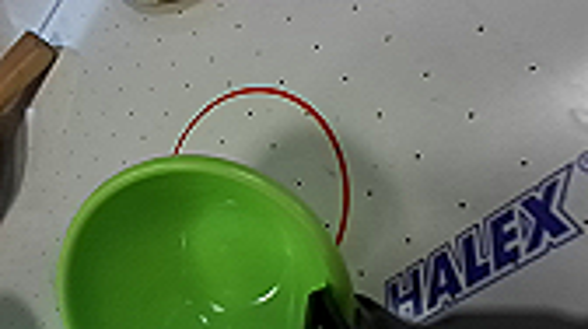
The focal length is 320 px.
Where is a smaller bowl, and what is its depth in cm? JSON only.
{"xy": [194, 257], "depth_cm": 14.7}
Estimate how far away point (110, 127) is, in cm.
25.1
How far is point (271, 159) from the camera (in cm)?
17.1
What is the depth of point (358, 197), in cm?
14.6
